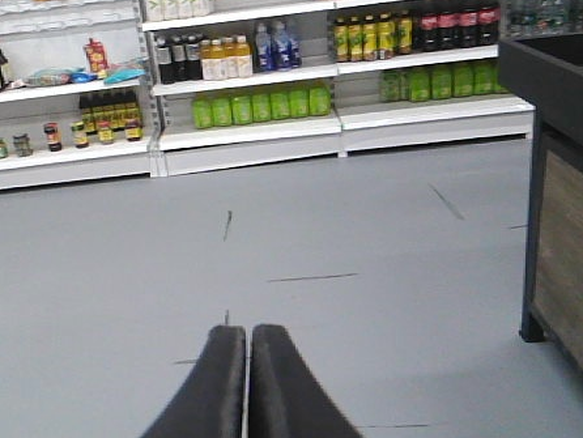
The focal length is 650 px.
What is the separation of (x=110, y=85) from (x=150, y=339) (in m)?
1.632

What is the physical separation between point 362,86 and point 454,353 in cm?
208.0

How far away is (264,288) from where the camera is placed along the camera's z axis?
2.076 meters

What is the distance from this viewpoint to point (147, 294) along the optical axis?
210.3 cm

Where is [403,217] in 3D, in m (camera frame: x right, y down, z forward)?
(0.420, -0.004, 2.490)

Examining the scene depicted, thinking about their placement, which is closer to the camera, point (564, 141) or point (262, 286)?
point (564, 141)

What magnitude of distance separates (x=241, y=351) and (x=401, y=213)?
2.450 meters

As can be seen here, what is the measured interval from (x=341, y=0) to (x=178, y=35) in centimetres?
83.0

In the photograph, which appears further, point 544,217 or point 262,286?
point 262,286

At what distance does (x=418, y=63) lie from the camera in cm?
314.6

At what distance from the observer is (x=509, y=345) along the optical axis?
170.8cm

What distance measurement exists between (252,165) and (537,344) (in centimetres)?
180.8

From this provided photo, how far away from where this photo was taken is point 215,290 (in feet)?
6.839

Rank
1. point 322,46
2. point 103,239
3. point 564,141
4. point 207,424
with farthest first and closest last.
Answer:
point 322,46 > point 103,239 > point 564,141 > point 207,424

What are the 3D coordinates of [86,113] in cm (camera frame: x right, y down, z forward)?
(-107.2, -55.4, 332.4)

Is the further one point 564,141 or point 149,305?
point 149,305

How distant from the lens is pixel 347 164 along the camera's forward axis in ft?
10.184

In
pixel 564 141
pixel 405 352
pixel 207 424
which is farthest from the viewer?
pixel 405 352

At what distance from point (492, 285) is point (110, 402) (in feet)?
3.753

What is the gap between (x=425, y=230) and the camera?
7.767 ft

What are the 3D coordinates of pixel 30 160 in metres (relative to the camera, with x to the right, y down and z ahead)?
(-1.301, -0.293, 3.155)

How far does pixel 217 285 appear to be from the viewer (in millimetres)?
2119

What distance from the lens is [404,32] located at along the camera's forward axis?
10.459ft
